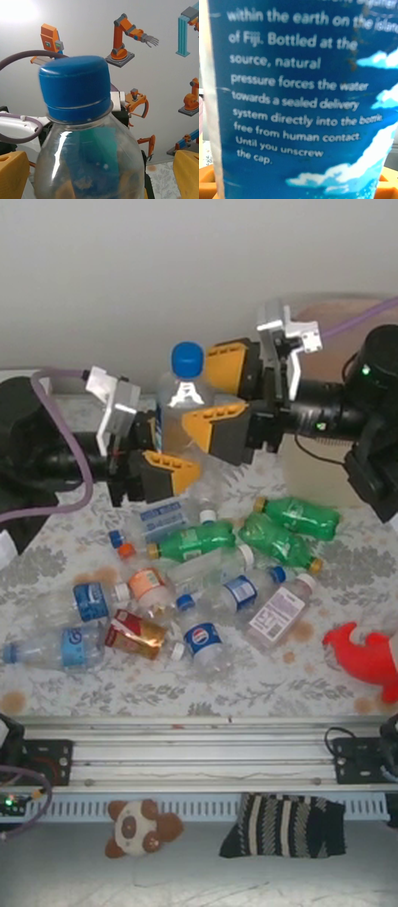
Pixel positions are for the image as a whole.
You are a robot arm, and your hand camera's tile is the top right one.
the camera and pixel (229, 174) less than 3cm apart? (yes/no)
no
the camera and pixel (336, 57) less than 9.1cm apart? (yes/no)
yes
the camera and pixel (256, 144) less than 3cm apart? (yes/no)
no
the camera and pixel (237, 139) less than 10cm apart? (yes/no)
yes
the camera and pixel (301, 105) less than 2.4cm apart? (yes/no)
no
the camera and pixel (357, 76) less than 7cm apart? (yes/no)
yes
